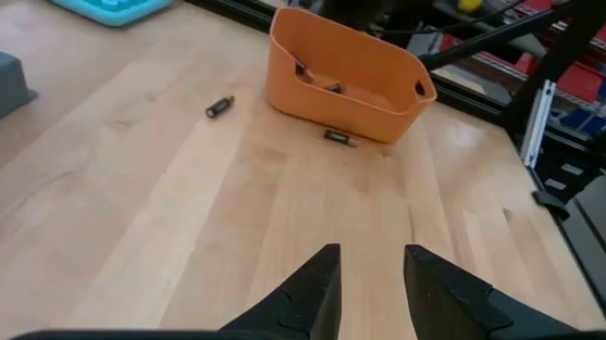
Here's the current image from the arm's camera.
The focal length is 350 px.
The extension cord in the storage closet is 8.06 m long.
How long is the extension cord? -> 8.06 m
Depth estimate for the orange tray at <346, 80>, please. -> 0.52 metres
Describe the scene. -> A dark two-fingered gripper reaches over a light wooden table. Near the far edge is an orange bin with a few small dark items in and around it, and part of a light blue tray shows at the top left. Dark framing and a cluttered background are visible beyond the table.
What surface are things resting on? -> A light wooden tabletop
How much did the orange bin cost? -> The photo can't tell me what the bin cost.
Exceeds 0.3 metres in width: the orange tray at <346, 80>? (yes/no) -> no
